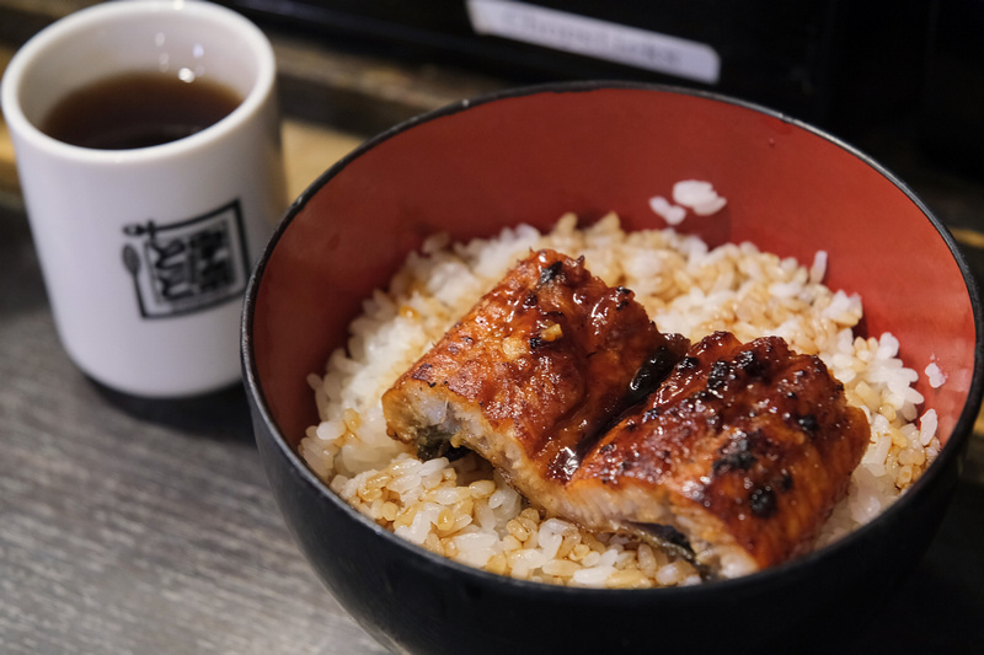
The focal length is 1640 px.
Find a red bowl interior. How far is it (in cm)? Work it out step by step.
Location: (599, 180)
Edges: (279, 229), (929, 219)
Size in the image = √((929 − 279)² + (229 − 219)²) = 650 px
Physical size ≈ 13.8 cm
Distance from the camera = focal length × physical size ÷ size in the image = 1640 × 13.8 ÷ 650 = 34.8 cm
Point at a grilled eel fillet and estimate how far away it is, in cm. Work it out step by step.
Location: (634, 420)
Edges: (427, 354), (844, 487)
Size in the image = √((844 − 427)² + (487 − 354)²) = 438 px
Physical size ≈ 8.0 cm
Distance from the camera = focal length × physical size ÷ size in the image = 1640 × 8.0 ÷ 438 = 30.0 cm
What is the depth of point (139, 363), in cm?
38.7
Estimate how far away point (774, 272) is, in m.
0.35
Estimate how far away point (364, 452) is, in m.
0.32
